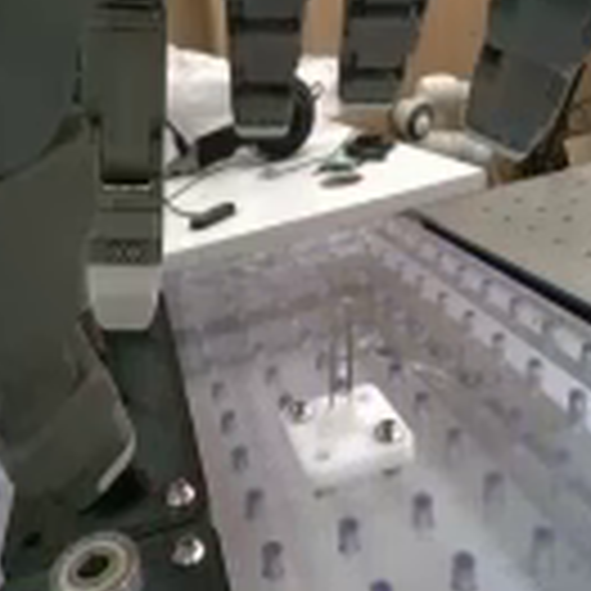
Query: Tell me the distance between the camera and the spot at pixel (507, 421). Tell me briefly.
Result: 9.1 inches.
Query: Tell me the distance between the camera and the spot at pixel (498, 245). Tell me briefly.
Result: 15.0 inches.
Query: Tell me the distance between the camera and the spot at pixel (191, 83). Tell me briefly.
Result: 40.8 inches.
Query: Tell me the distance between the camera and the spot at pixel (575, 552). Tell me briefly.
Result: 6.9 inches.
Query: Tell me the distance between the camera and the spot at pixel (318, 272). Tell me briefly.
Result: 14.9 inches.
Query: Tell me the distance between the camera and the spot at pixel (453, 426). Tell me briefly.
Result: 9.1 inches.
